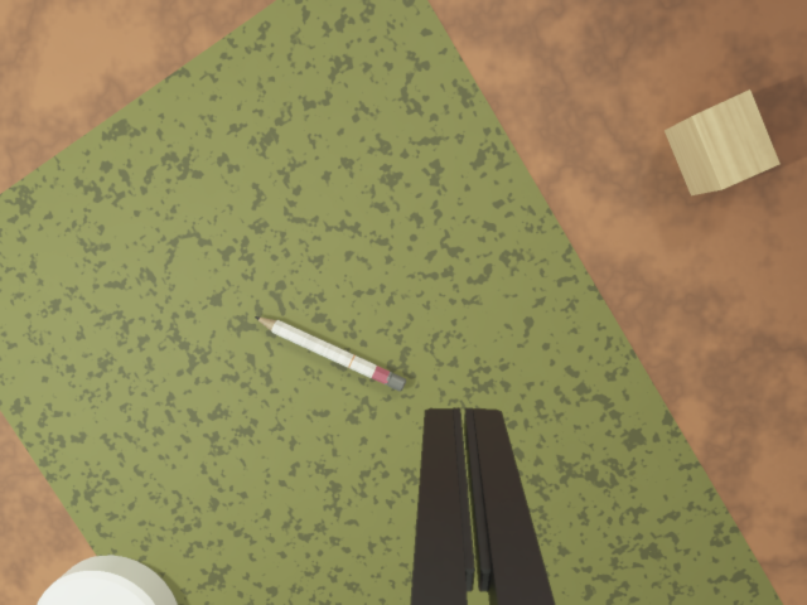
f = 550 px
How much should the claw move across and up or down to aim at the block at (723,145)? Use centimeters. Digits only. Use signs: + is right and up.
[14.0, 1.1]
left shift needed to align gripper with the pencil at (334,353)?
yes
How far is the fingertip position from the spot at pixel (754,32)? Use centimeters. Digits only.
30.2
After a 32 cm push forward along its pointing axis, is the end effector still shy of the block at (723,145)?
no
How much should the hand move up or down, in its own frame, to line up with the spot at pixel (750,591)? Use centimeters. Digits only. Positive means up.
-23.4
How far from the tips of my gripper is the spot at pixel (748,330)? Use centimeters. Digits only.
26.5
